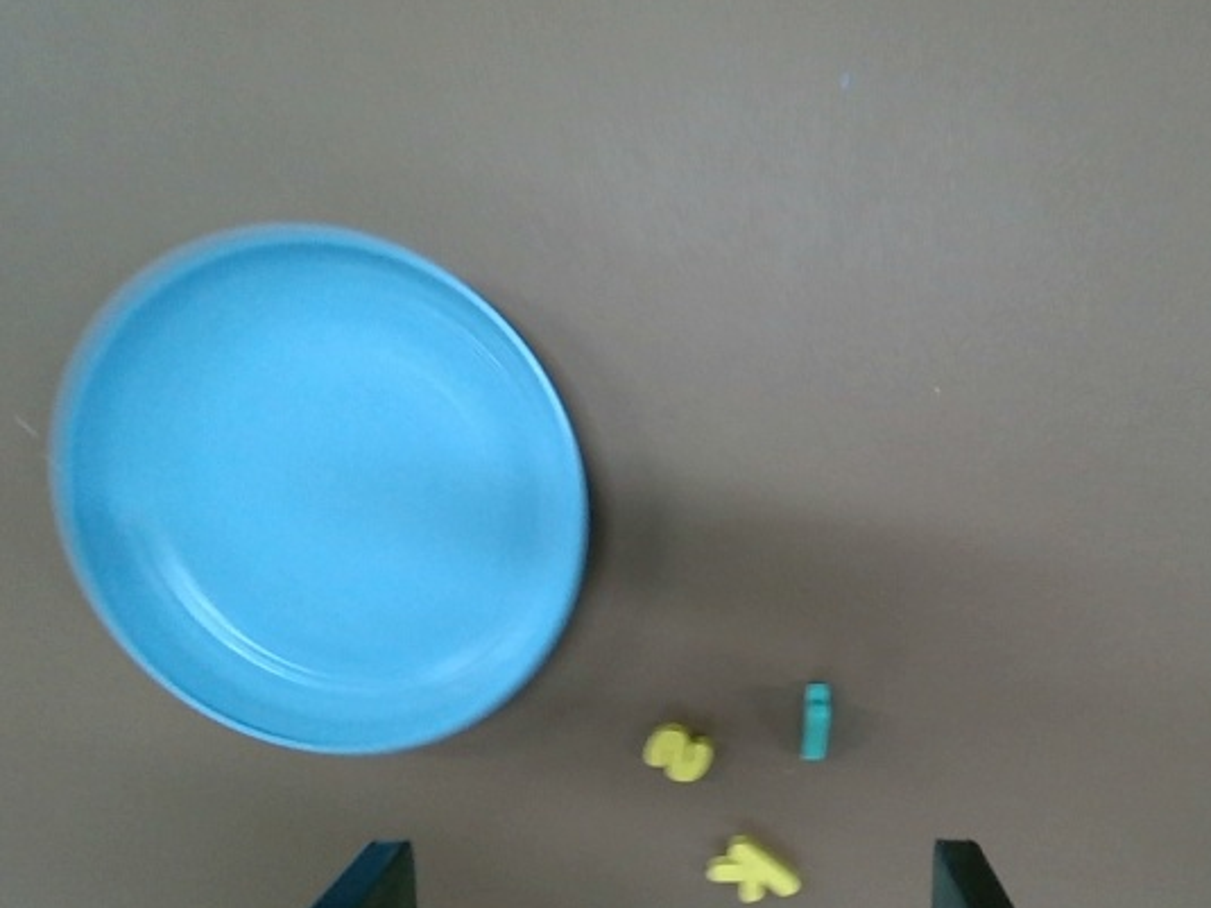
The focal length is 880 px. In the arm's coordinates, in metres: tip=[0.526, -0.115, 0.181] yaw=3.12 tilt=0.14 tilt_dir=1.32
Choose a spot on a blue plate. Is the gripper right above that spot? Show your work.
Blue plate: at (320, 485)
Where the gripper would land: (721, 574)
Gap right in the picture ≈ -0.157 m
Gap up in the picture ≈ 0.040 m
Picture right, in the arm's axes = (cos(yaw), sin(yaw)) = (cos(3.12), sin(3.12)) = (-1.000, 0.022)
Picture up, in the arm's axes = (-sin(yaw), cos(yaw)) = (-0.022, -1.000)
Move = gap right × picture right + gap up × picture up = -0.157 × (-1.000, 0.022) + 0.040 × (-0.022, -1.000) = (0.156, -0.043) m
Target = tip + move = (0.526, -0.115) + (0.156, -0.043) = (0.682, -0.158) m
Length of the move = √(0.156² + (-0.043)²) = 0.162 m
Lined up (within 0.02 m)? 0.162 ≥ 0.02, so no
